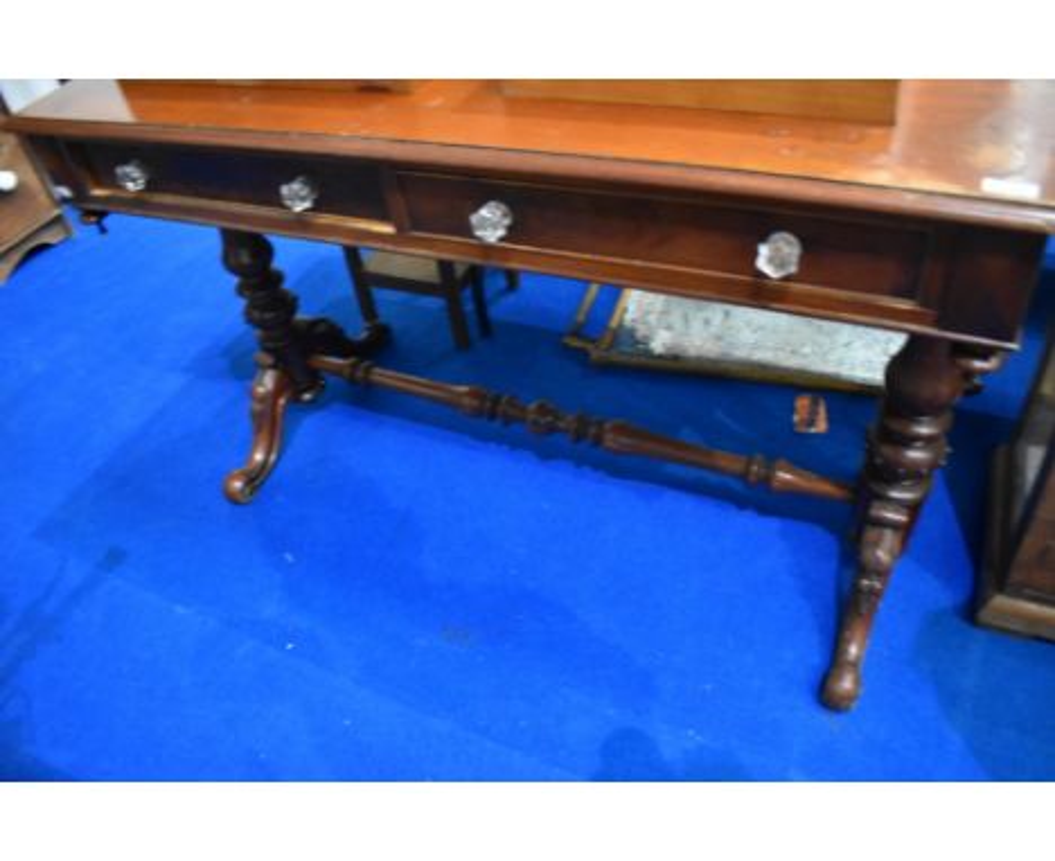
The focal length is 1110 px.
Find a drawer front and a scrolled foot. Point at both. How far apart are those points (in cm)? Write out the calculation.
Drawer front: pixel (675, 233), depth: about 114.9 cm
Scrolled foot: pixel (262, 436), depth: about 191.0 cm
Offset in the image plane: about 64.6 cm
Depth offset = 191.0 - 114.9 = 76.1 cm
Distance = sqrt(offset in the image plane^2 + depth offset^2) = sqrt(64.6^2 + 76.1^2) = 99.8 cm
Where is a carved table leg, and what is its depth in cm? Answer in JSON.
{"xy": [898, 485], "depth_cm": 140.4}
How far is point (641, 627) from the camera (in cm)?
157.1
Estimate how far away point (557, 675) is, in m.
1.532
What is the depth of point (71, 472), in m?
1.990
